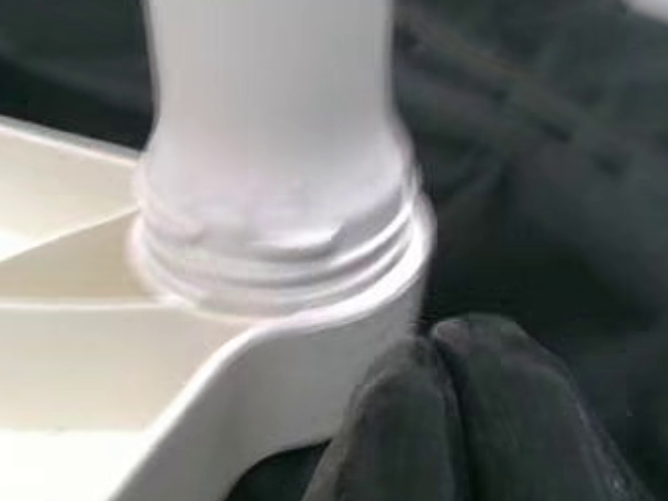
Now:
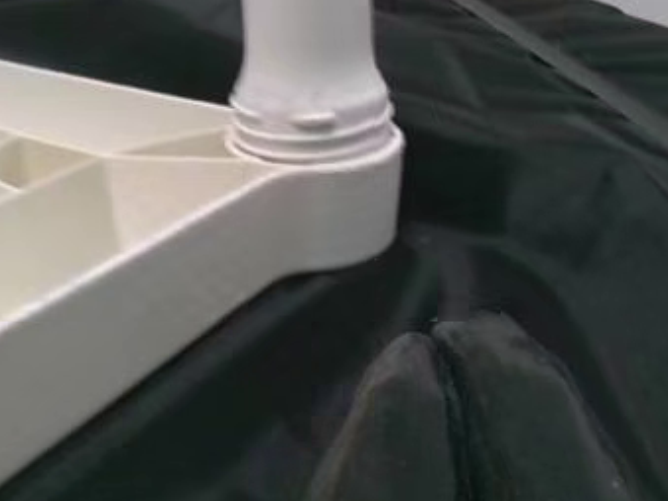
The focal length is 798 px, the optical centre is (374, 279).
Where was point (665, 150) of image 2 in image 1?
[471, 75]
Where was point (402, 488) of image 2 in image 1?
on the gripper
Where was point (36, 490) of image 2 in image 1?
out of view
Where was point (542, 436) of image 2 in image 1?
on the gripper
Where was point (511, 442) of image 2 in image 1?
on the gripper
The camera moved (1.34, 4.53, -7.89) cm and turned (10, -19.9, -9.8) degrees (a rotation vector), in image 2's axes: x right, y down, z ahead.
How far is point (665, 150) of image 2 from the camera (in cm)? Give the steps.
In image 1: (471, 75)
Lens distortion: small
Corrected for the turn = (471, 75) rotated by (-10, 19.9, 9.8) degrees = (795, 250)
Parallax in x = 795 - 665 = 130 px
Pixels from centre = 795 - 374 = 421 px
Depth = (focal length * move right - pixels from centre * move ahead) / parallax = (798 * 1.34 - 421 * (-7.89)) / 130 = (1069.32 - (-3321.69)) / 130 = 4391.01 / 130 = 33.8 cm
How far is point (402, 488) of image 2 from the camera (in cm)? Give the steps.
In image 1: it moves with the camera, so can't triangulate
Estimated depth: about 6.4 cm
